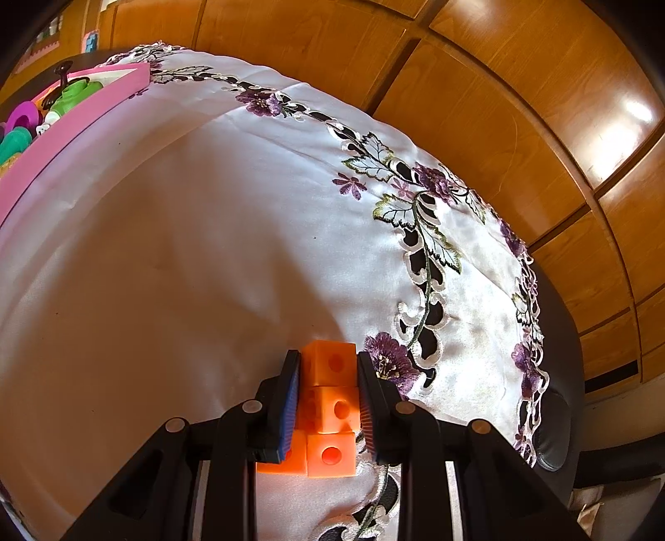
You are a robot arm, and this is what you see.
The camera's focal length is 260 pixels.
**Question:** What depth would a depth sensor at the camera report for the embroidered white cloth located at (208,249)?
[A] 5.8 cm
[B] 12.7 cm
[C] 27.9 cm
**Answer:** [B]

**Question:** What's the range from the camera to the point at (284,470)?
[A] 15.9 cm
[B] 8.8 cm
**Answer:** [B]

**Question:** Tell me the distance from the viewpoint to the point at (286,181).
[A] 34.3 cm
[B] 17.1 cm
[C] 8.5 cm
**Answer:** [B]

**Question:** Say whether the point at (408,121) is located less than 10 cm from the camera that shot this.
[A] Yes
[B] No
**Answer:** [B]

